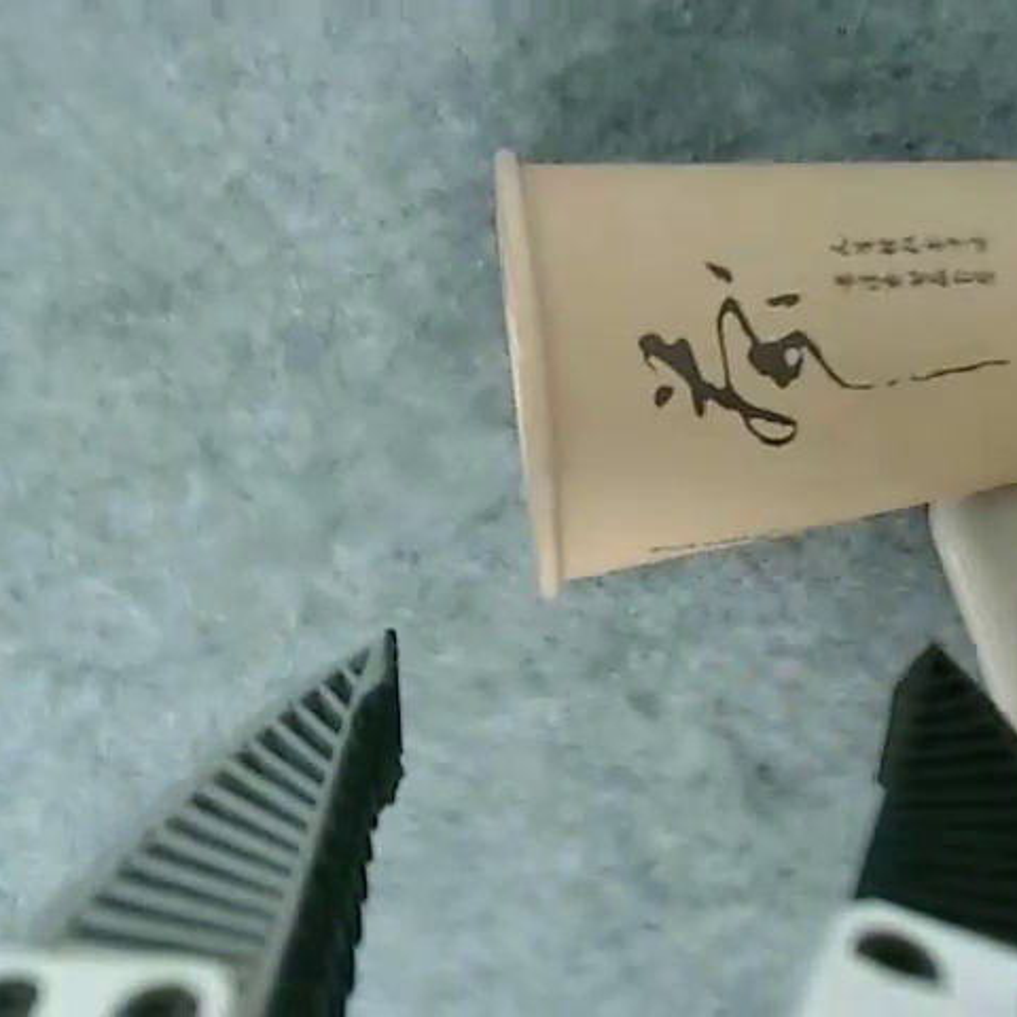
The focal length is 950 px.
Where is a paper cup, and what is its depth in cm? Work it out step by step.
Position in the image: (759, 350)
Endpoints: (798, 166), (834, 520)
Size in the image = sqrt((834 - 798)**2 + (520 - 166)**2) = 356 px
Physical size ~ 5.0 cm
Depth = focal length * physical size / size in the image = 950 * 5.0 / 356 = 13.3 cm
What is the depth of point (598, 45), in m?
0.183
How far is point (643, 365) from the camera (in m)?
0.120
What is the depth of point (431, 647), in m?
0.212
